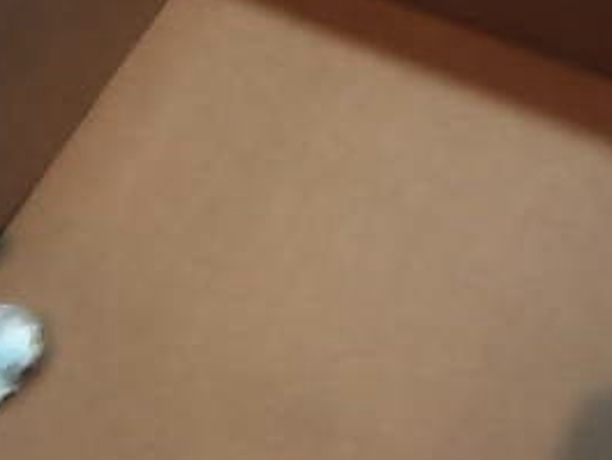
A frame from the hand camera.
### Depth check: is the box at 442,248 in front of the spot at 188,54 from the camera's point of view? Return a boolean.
true

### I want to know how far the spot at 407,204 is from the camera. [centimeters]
approx. 26.3 cm

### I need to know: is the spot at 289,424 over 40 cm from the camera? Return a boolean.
false

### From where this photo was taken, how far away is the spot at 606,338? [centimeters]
approx. 23.6 cm

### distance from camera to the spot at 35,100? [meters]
approx. 0.283 m

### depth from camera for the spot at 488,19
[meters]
approx. 0.272 m

